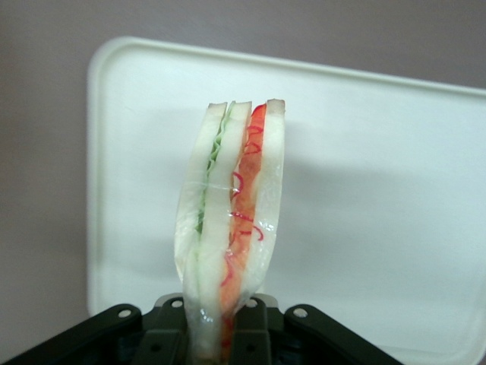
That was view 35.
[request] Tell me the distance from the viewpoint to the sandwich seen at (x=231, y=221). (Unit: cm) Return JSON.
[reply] {"answer_cm": 13.9}
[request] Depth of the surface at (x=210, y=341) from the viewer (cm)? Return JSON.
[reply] {"answer_cm": 11.8}
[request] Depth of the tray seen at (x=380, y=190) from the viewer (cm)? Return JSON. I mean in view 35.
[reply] {"answer_cm": 25.4}
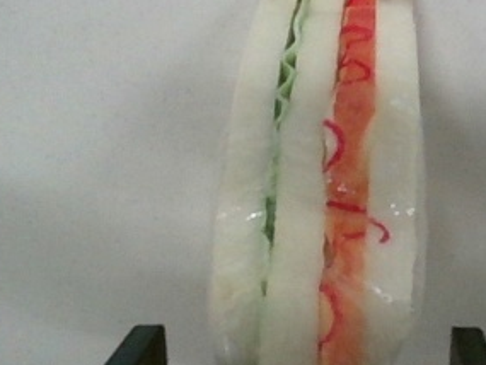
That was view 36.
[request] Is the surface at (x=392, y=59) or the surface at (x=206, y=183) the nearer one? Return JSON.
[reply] {"answer": "surface at (x=392, y=59)"}
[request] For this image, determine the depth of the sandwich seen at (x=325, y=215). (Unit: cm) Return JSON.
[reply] {"answer_cm": 15.3}
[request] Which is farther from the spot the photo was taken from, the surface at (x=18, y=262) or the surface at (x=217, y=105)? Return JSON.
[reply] {"answer": "surface at (x=18, y=262)"}
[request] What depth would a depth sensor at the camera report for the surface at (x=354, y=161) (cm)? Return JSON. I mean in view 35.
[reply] {"answer_cm": 24.8}
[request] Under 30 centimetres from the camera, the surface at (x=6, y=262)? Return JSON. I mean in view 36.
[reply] {"answer": true}
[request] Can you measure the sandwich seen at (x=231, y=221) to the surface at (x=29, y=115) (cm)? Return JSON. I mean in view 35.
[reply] {"answer_cm": 21.6}
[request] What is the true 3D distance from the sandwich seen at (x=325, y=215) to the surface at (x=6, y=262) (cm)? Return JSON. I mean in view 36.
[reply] {"answer_cm": 14.9}
